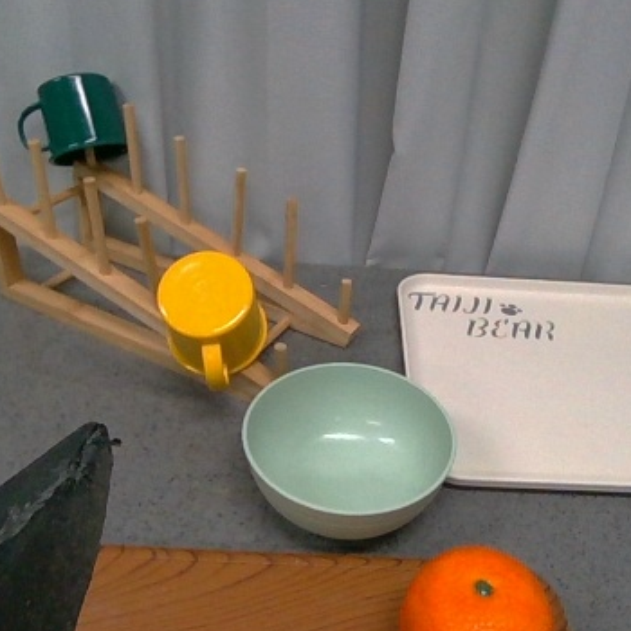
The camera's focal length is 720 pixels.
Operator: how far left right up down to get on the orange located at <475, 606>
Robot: 5.5cm to the right, 21.5cm down
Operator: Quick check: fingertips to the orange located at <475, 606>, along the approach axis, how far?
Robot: 14.3cm
